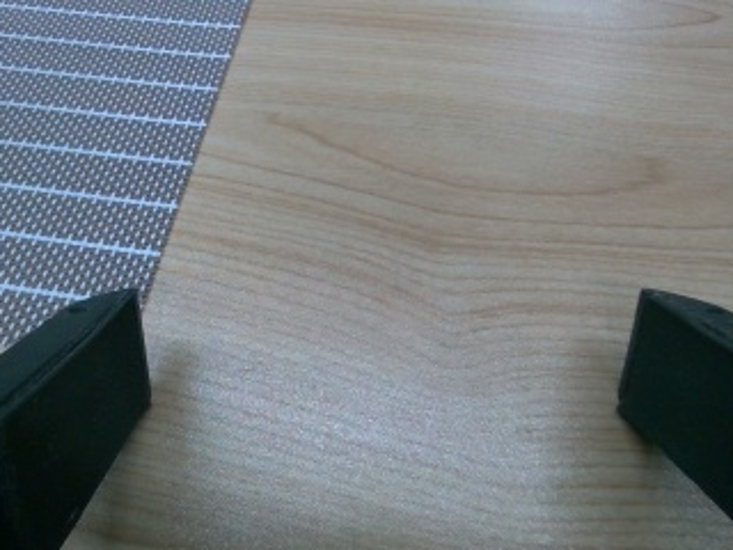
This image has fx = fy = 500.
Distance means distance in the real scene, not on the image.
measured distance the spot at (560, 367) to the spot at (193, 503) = 0.075 metres
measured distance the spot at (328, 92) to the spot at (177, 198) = 0.050 metres
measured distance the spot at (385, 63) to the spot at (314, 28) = 0.025 metres
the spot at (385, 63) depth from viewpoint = 0.139 metres
